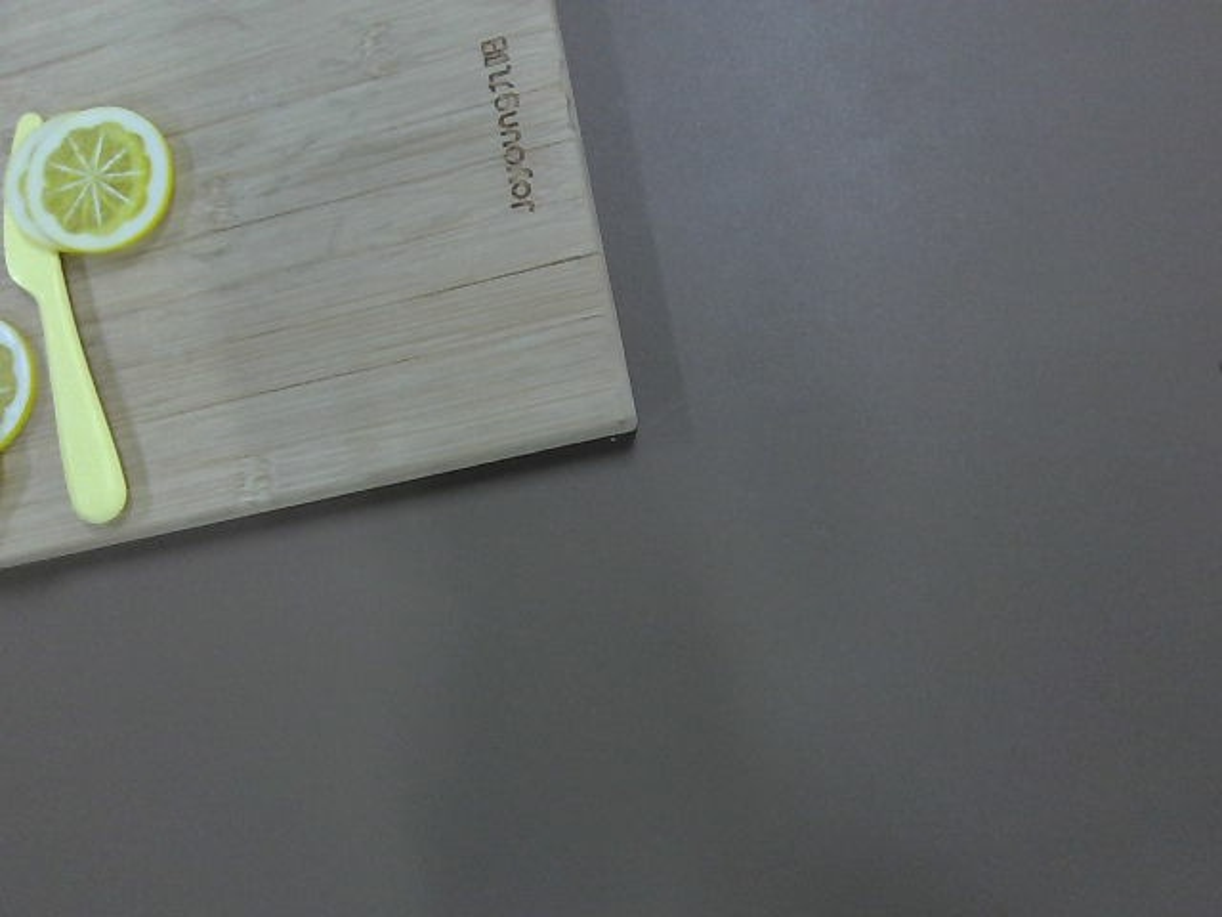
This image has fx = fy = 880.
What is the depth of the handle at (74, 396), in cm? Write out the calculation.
Physical size ~ 9.9 cm
Edge pixels: (46, 285), (106, 523)
Size in pixels = sqrt((106 - 46)**2 + (523 - 285)**2) = 245 px
Distance = focal length * physical size / size in pixels = 880 * 9.9 / 245 = 35.6 cm
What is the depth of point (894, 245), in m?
0.322
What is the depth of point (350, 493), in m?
0.345
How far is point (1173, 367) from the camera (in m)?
0.302
